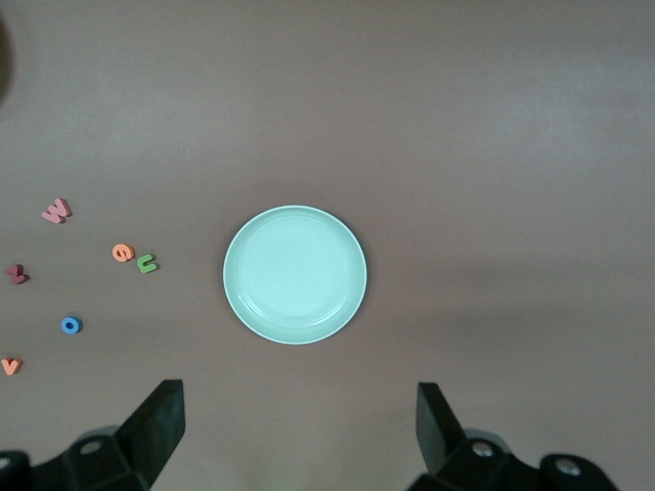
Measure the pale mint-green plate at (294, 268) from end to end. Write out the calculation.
Actual size ~ 19.8 cm
Edges: (223, 275), (365, 275)
Apparent size = 365 - 223 = 142 px
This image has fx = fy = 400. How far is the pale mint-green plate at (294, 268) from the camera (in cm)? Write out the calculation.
Depth = focal length * actual size / apparent size = 400 * 19.8 / 142 = 55.8 cm
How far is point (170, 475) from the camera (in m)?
0.63
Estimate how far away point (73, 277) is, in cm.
57.1
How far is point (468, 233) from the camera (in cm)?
56.7
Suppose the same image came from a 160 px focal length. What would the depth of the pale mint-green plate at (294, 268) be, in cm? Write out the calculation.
Depth = focal length * actual size / apparent size = 160 * 19.8 / 142 = 22.3 cm
